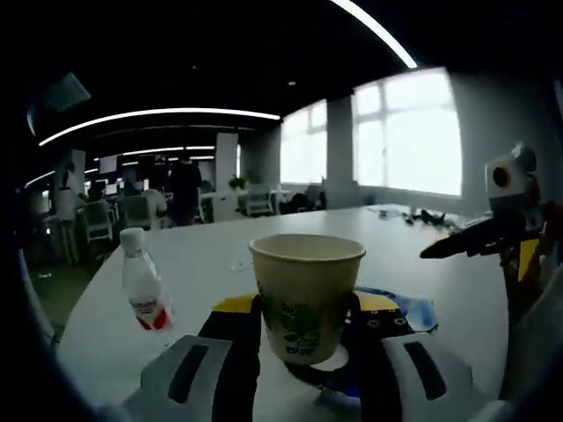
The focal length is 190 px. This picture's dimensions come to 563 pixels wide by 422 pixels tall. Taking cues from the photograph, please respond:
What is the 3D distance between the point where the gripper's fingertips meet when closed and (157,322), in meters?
0.17

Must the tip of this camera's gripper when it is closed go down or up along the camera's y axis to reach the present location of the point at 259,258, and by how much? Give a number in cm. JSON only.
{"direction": "up", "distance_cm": 2.9}

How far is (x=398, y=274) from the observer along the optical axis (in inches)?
16.17

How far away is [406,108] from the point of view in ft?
6.46

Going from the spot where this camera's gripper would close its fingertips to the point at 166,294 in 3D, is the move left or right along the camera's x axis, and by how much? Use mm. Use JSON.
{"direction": "left", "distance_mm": 152}

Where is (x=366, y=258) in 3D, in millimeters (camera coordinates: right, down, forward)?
(197, 123, 523)

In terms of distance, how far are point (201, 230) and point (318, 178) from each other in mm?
3066

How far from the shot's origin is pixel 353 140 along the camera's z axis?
2.81 m

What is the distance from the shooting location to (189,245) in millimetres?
585

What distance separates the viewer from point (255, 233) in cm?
77.3

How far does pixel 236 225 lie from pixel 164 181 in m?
2.43

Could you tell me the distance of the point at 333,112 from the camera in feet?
9.92

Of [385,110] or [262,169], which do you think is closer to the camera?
[385,110]

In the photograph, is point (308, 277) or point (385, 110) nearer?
point (308, 277)

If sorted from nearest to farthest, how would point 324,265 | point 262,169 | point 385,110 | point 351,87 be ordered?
point 324,265 → point 385,110 → point 351,87 → point 262,169

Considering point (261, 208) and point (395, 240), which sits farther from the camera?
point (261, 208)

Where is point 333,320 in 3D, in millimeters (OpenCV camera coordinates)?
(20, 61, 96)

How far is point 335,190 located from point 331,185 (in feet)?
0.21

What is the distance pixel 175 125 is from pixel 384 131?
15.939 ft

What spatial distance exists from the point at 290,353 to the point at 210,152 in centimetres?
615.4

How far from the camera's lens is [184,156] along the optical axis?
6.799ft

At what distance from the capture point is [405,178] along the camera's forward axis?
7.315 feet

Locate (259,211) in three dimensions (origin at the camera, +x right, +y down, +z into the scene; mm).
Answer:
(-746, -95, 3349)

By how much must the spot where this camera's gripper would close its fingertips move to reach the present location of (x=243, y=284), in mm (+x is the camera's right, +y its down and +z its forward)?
(-122, 98, 254)

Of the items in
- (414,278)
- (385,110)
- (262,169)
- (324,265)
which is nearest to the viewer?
(324,265)

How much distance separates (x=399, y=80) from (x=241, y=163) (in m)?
5.90

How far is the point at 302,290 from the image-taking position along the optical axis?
88mm
